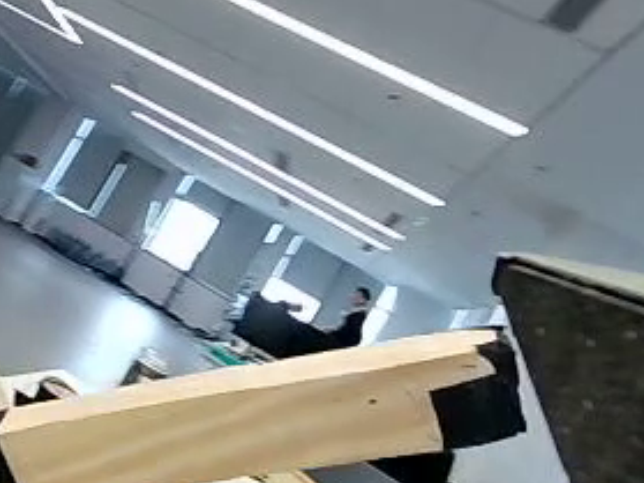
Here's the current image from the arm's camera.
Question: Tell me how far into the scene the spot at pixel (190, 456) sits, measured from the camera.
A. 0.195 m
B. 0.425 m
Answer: A

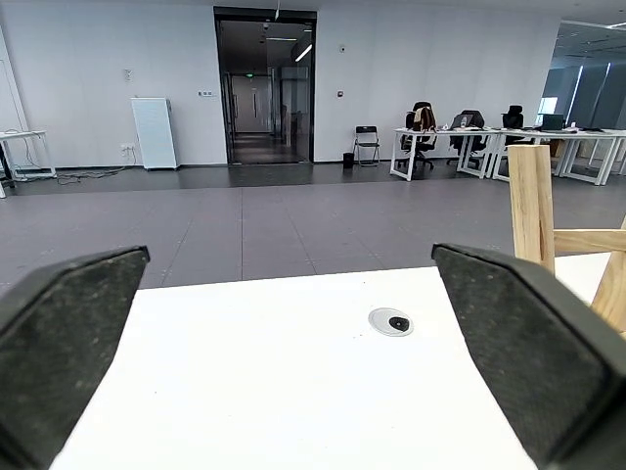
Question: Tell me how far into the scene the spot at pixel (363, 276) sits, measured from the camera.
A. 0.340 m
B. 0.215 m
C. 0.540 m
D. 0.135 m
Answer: C

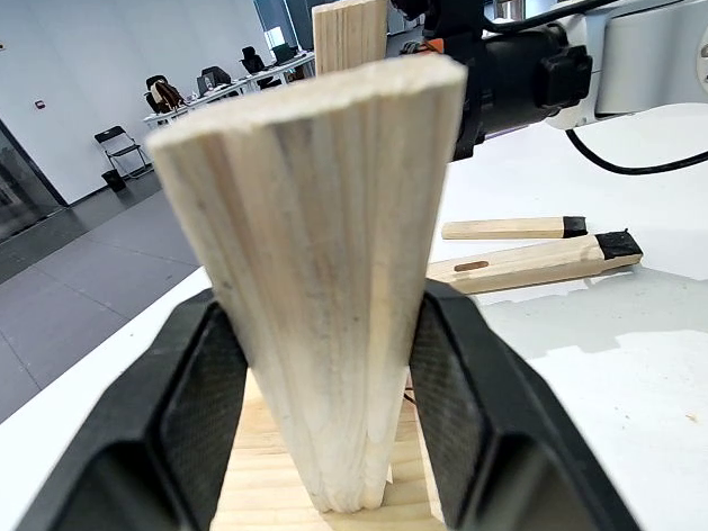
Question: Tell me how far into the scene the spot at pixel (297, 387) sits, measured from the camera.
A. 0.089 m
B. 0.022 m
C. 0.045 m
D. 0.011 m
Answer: A

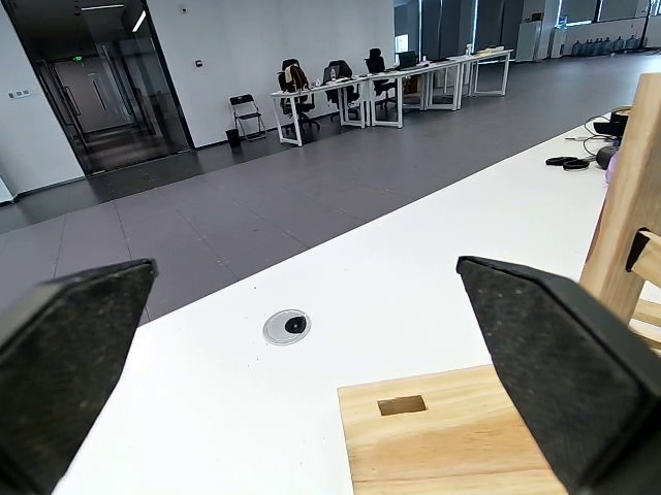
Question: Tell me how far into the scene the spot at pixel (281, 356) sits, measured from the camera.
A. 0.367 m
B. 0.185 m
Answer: A

